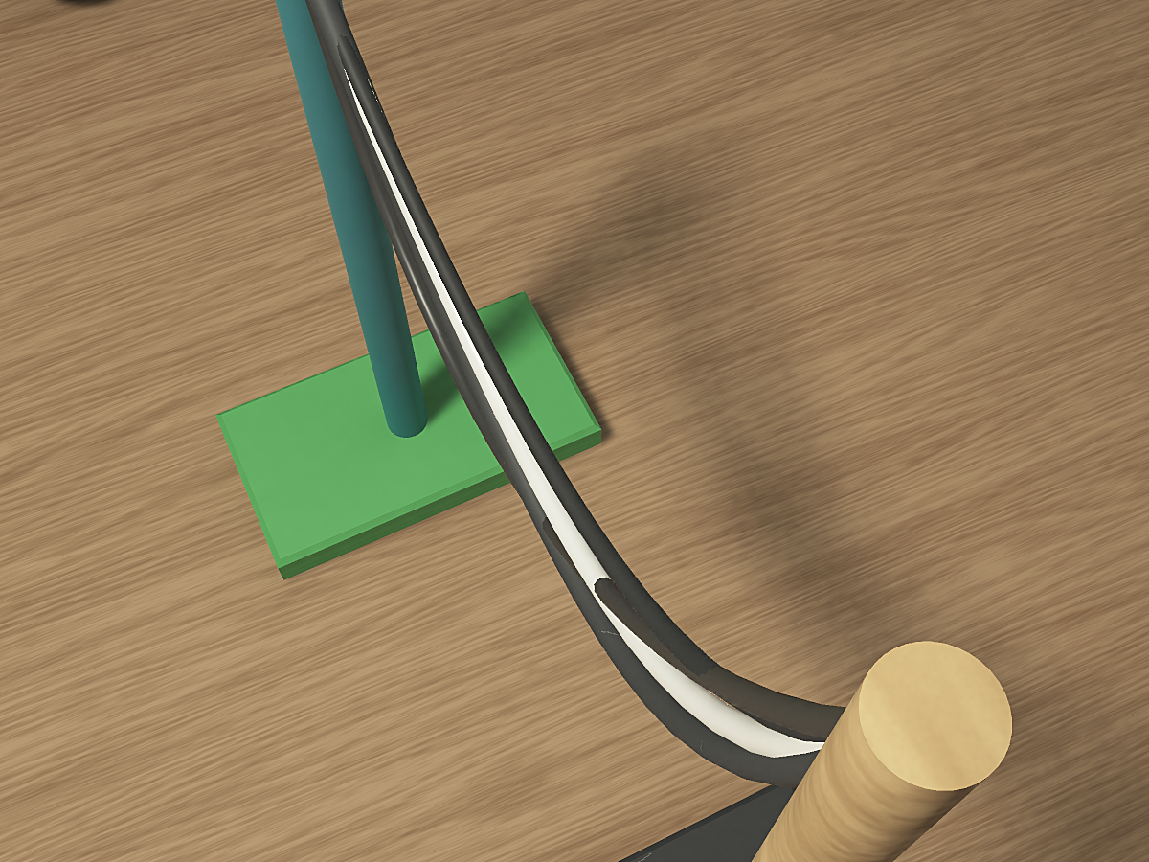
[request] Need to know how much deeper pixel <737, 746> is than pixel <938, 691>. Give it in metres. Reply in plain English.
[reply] The additional distance from the camera to pixel <737, 746>, beyond pixel <938, 691>, is 0.075 m.
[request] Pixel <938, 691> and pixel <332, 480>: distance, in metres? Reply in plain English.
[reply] From pixel <938, 691> to pixel <332, 480> it is 0.376 m.
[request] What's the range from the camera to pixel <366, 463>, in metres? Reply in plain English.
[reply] The camera sees pixel <366, 463> at a depth of 0.488 m.
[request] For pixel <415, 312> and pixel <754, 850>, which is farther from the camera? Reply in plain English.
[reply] Of pixel <415, 312> and pixel <754, 850>, the more remote from the camera is pixel <415, 312>.
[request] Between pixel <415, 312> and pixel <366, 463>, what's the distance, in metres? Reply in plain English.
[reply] The direct distance between pixel <415, 312> and pixel <366, 463> works out to 0.076 m.
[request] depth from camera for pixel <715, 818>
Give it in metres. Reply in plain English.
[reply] The distance from the camera to pixel <715, 818> is 0.430 m.
